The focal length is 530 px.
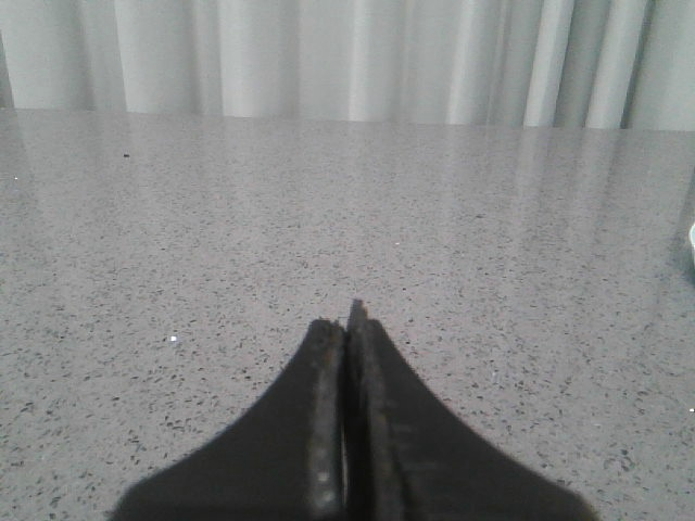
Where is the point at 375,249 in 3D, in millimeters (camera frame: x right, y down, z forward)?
(18, 8, 356)

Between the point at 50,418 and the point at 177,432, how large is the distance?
0.169 feet

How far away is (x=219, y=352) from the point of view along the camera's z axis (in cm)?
25.0

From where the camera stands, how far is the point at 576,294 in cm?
30.8

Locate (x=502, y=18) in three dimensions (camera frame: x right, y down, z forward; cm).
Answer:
(19.8, -27.9, 68.9)

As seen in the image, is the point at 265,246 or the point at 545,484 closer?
the point at 545,484

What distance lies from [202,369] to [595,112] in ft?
2.190

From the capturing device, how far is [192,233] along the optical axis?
37.3 cm

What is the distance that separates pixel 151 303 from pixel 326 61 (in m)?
0.509

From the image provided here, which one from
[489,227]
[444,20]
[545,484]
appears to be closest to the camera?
[545,484]

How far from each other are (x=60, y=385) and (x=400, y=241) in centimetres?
22.0

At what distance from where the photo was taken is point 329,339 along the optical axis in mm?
108

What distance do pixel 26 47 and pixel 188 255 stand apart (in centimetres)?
54.1

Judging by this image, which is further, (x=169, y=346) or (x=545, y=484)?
(x=169, y=346)

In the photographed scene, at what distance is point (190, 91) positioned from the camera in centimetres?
74.5

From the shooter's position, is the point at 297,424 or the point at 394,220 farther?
the point at 394,220

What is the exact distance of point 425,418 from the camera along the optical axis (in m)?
0.079

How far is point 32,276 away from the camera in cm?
31.1

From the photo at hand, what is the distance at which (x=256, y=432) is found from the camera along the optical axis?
0.239 feet

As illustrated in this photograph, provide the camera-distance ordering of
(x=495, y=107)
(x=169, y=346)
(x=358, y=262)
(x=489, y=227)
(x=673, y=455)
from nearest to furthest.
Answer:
(x=673, y=455), (x=169, y=346), (x=358, y=262), (x=489, y=227), (x=495, y=107)

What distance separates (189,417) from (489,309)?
6.40 inches

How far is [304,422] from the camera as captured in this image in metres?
0.076

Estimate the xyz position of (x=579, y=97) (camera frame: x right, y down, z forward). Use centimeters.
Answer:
(31.3, -18.9, 72.6)
